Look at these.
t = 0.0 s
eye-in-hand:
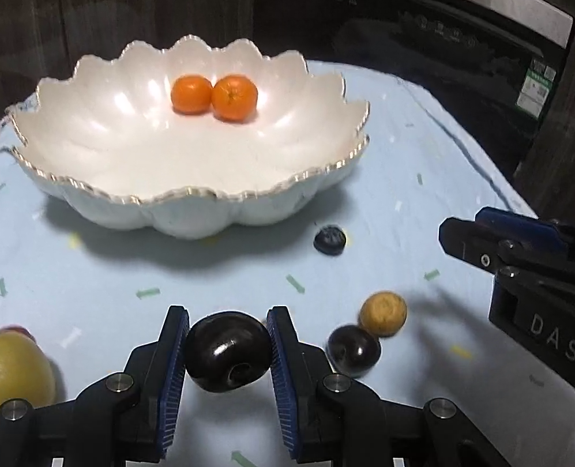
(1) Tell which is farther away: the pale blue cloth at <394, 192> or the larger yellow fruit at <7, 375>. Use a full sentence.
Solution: Comparing how far the pale blue cloth at <394, 192> and the larger yellow fruit at <7, 375> are from the camera, the farther is the pale blue cloth.
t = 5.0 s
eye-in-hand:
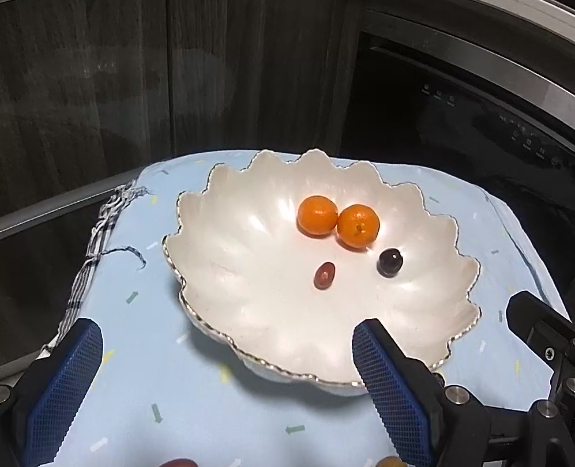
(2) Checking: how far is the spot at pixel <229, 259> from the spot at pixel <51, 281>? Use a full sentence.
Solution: The spot at pixel <229, 259> and the spot at pixel <51, 281> sit about 410 mm from each other.
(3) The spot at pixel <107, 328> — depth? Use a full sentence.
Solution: The range from the camera to the spot at pixel <107, 328> is 267 mm.
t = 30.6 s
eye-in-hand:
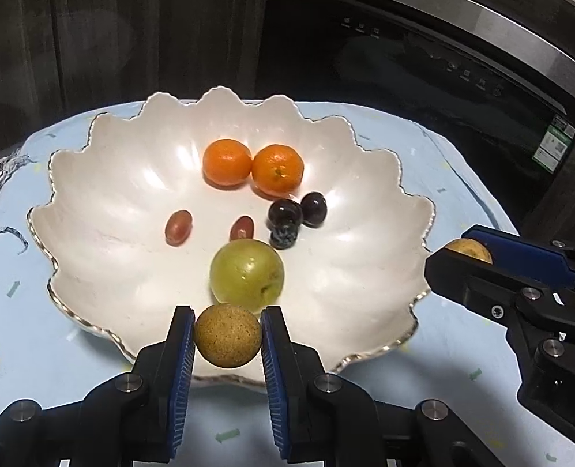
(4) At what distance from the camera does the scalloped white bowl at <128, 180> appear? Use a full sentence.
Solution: The camera sees the scalloped white bowl at <128, 180> at a depth of 275 mm.
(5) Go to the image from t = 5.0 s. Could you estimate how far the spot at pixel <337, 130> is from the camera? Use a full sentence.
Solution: The range from the camera to the spot at pixel <337, 130> is 800 mm.
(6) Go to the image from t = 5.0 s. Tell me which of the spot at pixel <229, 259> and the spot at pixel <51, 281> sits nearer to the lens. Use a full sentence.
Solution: Of the two, the spot at pixel <229, 259> and the spot at pixel <51, 281>, the one nearest the camera is the spot at pixel <229, 259>.
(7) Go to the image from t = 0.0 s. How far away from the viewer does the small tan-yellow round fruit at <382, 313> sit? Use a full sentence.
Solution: Relative to the camera, the small tan-yellow round fruit at <382, 313> sits at a depth of 193 mm.
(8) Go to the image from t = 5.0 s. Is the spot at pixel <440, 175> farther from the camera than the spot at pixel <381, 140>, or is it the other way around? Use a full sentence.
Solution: Between the spot at pixel <381, 140> and the spot at pixel <440, 175>, the one that lies farther from the camera is the spot at pixel <381, 140>.
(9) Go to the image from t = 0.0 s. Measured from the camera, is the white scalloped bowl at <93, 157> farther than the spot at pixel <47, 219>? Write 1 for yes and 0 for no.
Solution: 1
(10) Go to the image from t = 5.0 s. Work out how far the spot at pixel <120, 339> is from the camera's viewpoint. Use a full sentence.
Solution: The depth of the spot at pixel <120, 339> is 264 mm.
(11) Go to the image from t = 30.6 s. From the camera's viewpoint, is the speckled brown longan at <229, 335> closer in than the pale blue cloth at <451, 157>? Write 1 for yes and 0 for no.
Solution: 1
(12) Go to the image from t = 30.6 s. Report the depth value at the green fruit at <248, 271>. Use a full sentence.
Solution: The green fruit at <248, 271> appears at a camera distance of 208 mm.
